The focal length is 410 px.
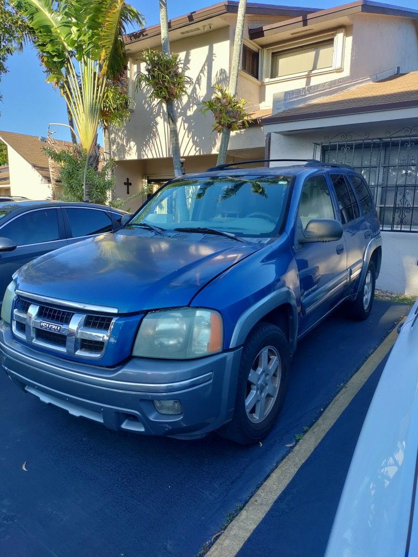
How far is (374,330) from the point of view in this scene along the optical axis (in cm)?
511

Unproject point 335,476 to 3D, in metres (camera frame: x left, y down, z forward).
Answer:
(-0.79, 1.23, 2.54)

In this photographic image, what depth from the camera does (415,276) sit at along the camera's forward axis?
686cm

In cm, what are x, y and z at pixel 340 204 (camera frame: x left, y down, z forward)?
(-141, -79, 435)

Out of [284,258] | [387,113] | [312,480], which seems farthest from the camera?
[387,113]

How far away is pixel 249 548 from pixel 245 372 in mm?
886

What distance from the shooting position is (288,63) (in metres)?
11.5

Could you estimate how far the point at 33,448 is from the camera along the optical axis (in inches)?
111

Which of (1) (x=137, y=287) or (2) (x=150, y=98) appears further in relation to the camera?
(2) (x=150, y=98)

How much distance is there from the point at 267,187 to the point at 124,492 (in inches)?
101

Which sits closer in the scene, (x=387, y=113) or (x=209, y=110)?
(x=387, y=113)

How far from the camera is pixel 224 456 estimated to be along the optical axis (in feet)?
9.00

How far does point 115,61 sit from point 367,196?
793 cm

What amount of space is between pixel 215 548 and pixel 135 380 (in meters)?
0.93

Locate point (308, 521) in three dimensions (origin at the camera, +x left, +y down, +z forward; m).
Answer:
(-0.54, 1.31, 2.20)

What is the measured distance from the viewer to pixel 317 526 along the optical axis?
85.0 inches

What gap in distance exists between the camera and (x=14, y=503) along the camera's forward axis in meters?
2.34

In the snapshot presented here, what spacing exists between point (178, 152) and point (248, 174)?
664cm

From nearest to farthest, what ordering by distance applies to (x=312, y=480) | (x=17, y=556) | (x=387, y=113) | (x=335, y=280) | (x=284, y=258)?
(x=17, y=556) < (x=312, y=480) < (x=284, y=258) < (x=335, y=280) < (x=387, y=113)

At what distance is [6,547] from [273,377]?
181 cm

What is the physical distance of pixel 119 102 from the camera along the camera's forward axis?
35.4 ft

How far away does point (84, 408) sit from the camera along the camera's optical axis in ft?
7.84

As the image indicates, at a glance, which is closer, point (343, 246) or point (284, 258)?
point (284, 258)
